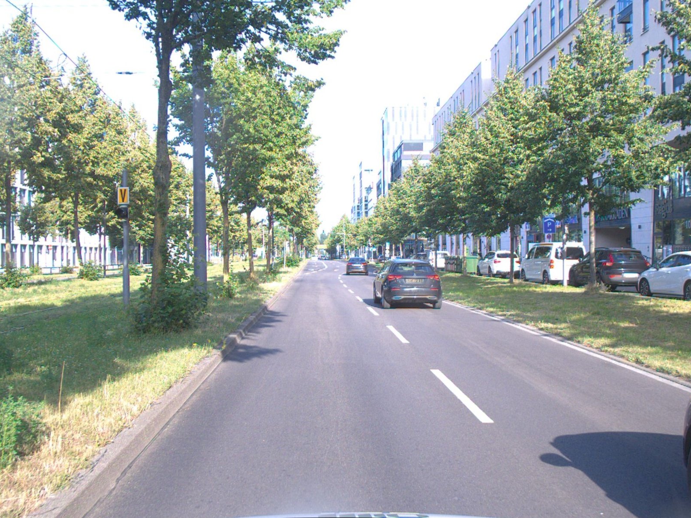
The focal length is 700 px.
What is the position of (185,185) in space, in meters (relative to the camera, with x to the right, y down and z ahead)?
(-14.22, -6.19, 61.61)

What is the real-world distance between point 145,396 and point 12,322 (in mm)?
10201

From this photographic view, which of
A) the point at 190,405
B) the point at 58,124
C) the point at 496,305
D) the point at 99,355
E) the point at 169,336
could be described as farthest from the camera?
the point at 58,124

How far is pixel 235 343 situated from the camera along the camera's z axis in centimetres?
1175

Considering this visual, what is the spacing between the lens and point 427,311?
20.0 m

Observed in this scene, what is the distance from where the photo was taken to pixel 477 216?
1339 inches

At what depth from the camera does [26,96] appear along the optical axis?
2943 centimetres

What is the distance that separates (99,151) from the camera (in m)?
40.3

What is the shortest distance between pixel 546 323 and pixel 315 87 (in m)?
7.18

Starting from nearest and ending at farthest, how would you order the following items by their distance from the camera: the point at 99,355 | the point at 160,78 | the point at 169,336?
the point at 99,355, the point at 169,336, the point at 160,78

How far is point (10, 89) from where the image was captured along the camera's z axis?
98.6 ft

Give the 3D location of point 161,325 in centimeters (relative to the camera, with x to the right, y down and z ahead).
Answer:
(-314, 107, 1182)

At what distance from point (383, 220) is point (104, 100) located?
38.3 meters

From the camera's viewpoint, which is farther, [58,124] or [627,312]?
[58,124]

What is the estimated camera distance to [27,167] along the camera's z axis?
32729 millimetres

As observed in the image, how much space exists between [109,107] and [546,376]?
36912 millimetres

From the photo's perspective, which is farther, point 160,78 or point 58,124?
point 58,124

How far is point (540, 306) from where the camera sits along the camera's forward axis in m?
20.2

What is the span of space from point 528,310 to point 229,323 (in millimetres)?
8667

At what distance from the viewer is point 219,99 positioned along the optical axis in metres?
22.1

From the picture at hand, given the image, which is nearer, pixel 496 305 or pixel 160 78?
pixel 160 78

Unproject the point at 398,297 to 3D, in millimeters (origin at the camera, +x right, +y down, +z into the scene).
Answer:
(1518, 1035, 19833)

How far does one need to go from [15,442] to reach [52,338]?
30.9ft
